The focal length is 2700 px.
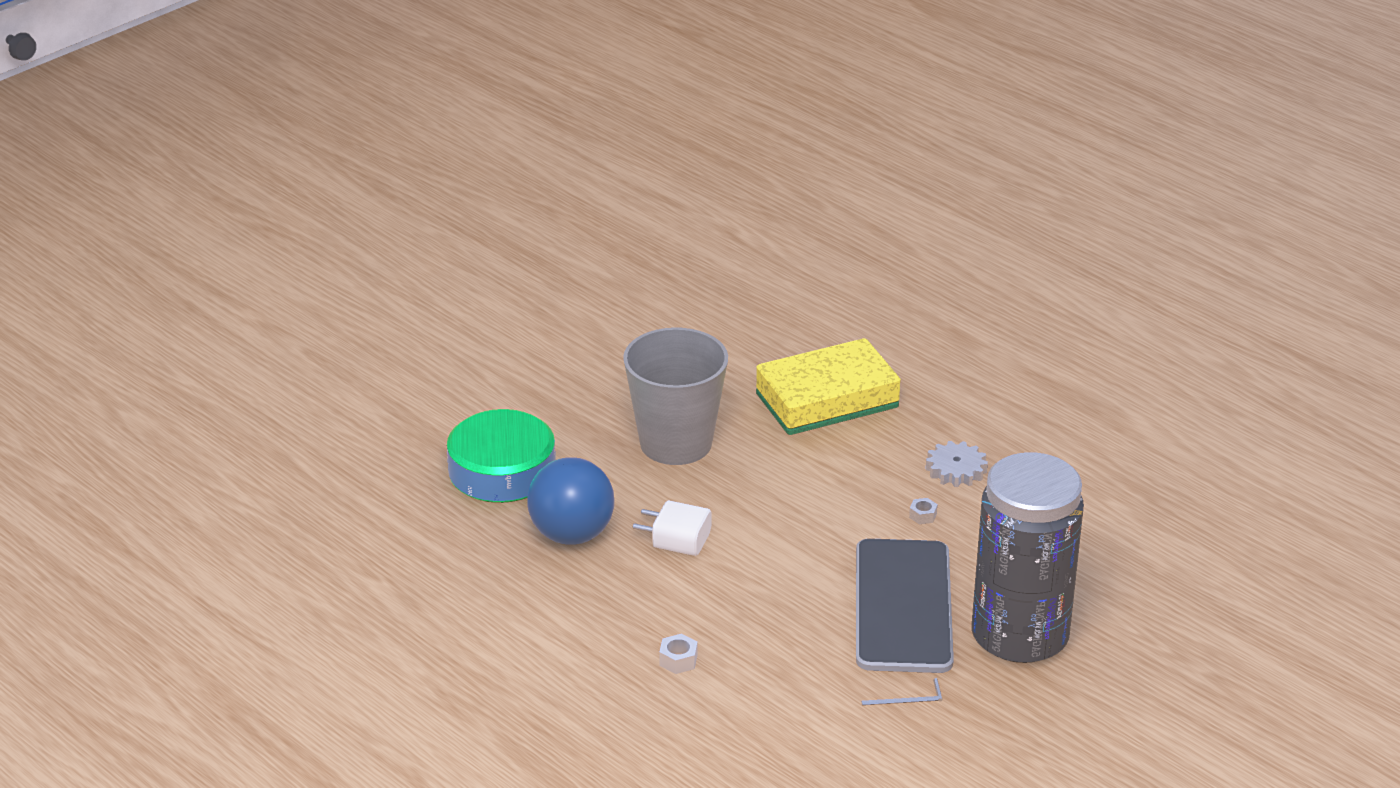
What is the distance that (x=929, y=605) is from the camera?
2.006 meters

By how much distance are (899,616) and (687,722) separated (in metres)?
0.189

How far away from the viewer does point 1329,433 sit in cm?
219.6

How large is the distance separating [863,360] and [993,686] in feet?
1.232

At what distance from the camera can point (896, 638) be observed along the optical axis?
1976mm

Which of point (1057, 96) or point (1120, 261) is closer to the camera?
point (1120, 261)

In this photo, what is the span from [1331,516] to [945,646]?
35.4cm

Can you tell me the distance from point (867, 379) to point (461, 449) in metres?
0.339

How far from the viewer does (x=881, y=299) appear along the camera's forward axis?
235.3 cm

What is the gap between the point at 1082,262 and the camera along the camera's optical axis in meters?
2.402

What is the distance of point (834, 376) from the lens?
2207mm

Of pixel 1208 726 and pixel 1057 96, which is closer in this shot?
pixel 1208 726

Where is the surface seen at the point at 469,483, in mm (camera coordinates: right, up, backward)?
(-180, -70, -2110)

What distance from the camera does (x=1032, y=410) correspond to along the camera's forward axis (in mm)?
2220

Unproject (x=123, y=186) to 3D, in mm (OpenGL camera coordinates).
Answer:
(-534, 192, -2502)

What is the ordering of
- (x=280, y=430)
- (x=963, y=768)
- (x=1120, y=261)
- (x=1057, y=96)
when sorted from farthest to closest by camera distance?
(x=1057, y=96) > (x=1120, y=261) > (x=280, y=430) > (x=963, y=768)

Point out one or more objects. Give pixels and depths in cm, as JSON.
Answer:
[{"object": "jar", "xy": [1027, 557], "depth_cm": 190.2}, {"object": "charger", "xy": [679, 527], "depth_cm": 205.4}]

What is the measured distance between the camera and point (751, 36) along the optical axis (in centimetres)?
274.3
